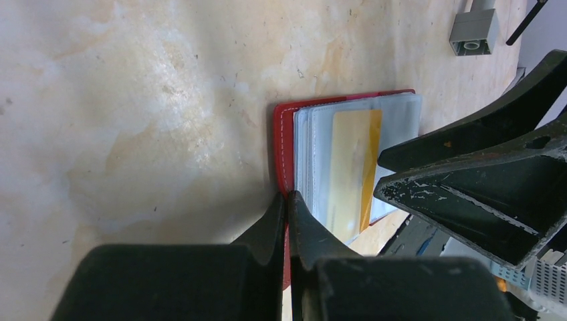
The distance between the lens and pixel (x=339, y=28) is 6 in.
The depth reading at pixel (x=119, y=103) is 4 in.
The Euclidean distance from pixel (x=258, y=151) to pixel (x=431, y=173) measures 4 in.
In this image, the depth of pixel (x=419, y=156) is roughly 8 in.
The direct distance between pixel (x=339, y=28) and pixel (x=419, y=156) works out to 4 in.
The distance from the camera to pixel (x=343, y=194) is 7 in.
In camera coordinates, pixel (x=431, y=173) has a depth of 6 in.
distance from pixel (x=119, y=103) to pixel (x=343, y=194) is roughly 5 in
